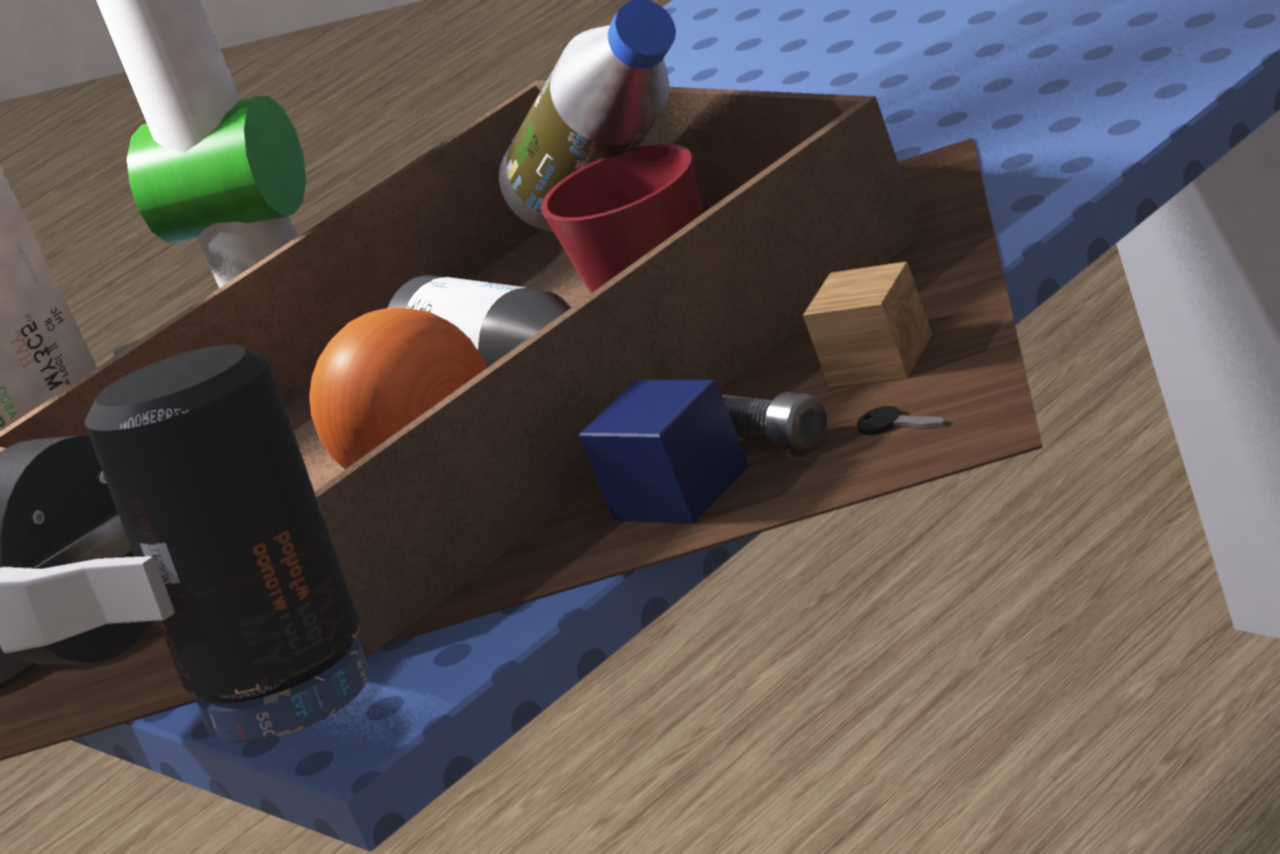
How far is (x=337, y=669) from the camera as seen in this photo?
3.347 feet

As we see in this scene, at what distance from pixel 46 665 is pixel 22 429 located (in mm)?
129

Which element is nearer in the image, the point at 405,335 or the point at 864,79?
the point at 405,335

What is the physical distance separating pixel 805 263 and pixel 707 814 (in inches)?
42.65

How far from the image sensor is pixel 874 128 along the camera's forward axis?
1.43 metres

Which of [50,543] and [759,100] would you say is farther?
[759,100]

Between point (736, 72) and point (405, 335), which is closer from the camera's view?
point (405, 335)

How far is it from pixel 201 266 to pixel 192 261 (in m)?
0.04

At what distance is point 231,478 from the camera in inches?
38.87

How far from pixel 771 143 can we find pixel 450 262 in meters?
0.20

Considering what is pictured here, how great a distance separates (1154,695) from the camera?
235.0cm

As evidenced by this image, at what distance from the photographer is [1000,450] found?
1.24 meters

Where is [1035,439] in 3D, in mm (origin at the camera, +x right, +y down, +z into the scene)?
(163, 5, 1237)

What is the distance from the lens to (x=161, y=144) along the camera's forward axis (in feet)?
5.04

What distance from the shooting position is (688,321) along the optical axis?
53.83 inches

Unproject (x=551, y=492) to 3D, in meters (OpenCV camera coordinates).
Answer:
(-0.039, 0.029, 1.327)

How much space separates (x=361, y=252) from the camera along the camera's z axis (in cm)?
155.6
